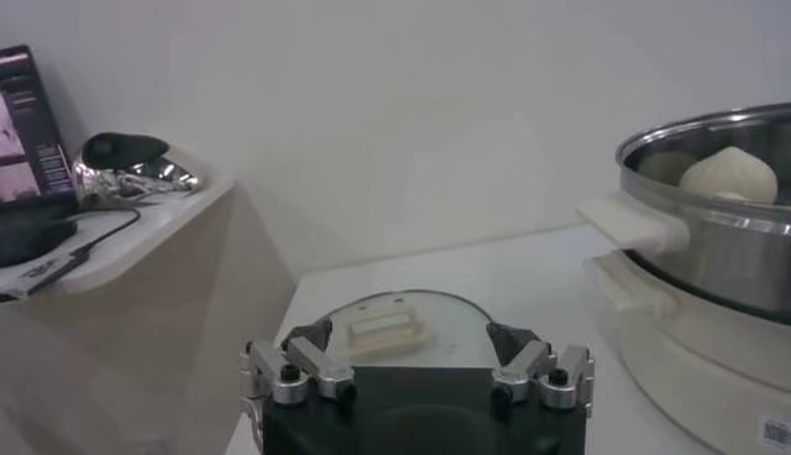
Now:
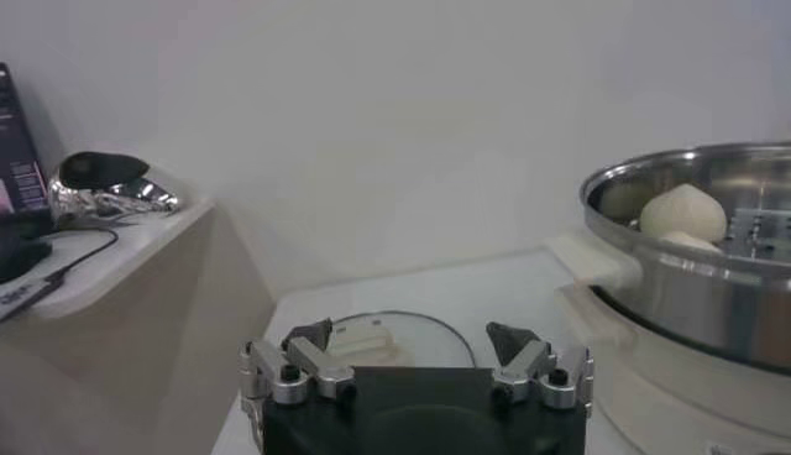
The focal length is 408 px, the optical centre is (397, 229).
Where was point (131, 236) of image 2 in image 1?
[153, 215]
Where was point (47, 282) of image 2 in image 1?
[72, 256]
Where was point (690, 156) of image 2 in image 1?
[737, 118]
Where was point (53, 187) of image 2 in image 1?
[77, 169]
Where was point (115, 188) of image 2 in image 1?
[136, 168]
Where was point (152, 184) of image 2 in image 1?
[173, 165]
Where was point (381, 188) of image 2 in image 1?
[401, 165]
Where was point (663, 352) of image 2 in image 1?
[710, 321]
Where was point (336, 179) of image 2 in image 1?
[356, 156]
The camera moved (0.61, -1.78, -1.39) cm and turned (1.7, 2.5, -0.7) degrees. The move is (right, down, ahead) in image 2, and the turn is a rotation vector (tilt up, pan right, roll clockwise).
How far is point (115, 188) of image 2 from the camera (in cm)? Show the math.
Match in image 1: (136, 168)
Lens distortion: small
Corrected for the turn = (136, 168) rotated by (-1.7, -2.5, 0.7) degrees = (112, 175)
Shift in y = 175 - 188 = -13 px
Pixels from centre = 175 - 229 = -54 px
Depth = (focal length * move down - pixels from centre * move ahead) / shift = (408 * (-1.78) - (-54) * (-1.39)) / (-13) = (-726.24 - 75.06) / (-13) = -801.3 / (-13) = 61.6 cm
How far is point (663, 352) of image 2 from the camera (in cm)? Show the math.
Match in image 1: (710, 321)
Lens distortion: small
Corrected for the turn = (710, 321) rotated by (-1.7, -2.5, 0.7) degrees = (684, 334)
Shift in x = 684 - 663 = 21 px
Pixels from centre = 684 - 397 = 287 px
Depth = (focal length * move right - pixels from centre * move ahead) / shift = (408 * 0.61 - 287 * (-1.39)) / 21 = (248.88 - (-398.93)) / 21 = 647.81 / 21 = 30.8 cm
